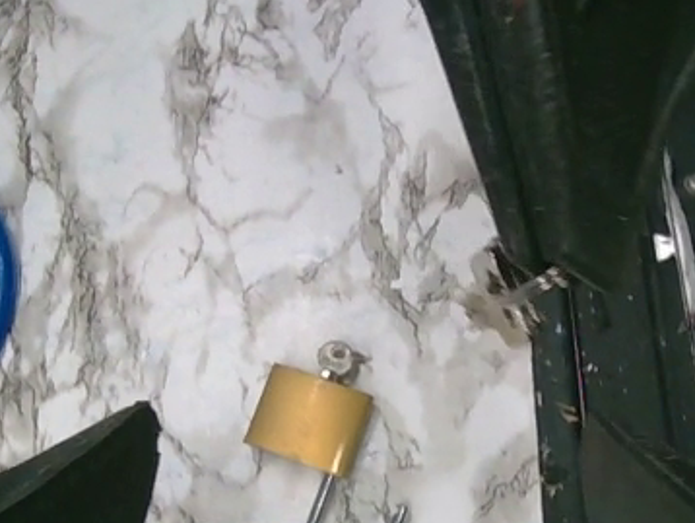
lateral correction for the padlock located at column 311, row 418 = left
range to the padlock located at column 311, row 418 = 39.2 centimetres
